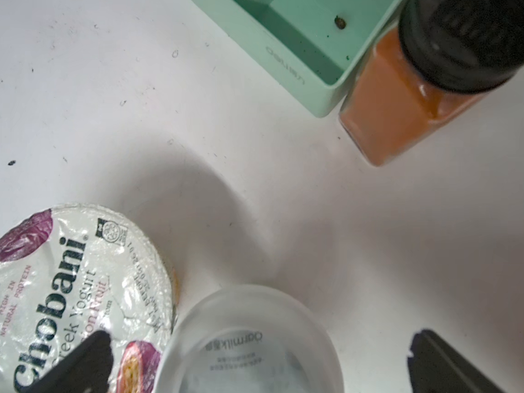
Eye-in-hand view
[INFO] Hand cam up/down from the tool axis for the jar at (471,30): up
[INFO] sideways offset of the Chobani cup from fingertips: 0.086 metres to the left
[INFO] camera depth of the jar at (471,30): 0.098 metres
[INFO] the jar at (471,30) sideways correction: 0.066 metres to the right
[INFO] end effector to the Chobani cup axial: 0.041 metres
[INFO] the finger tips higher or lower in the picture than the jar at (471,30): lower
